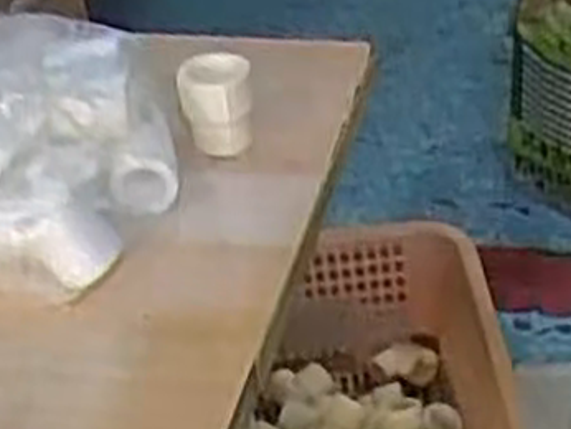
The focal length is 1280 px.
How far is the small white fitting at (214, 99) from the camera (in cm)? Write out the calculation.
Opposite edges: (215, 51), (215, 158)
True span ≈ 5.1 cm
Span in the image = 158 - 51 = 107 px
Distance = focal length × true span / span in the image = 1280 × 5.1 / 107 = 61.0 cm
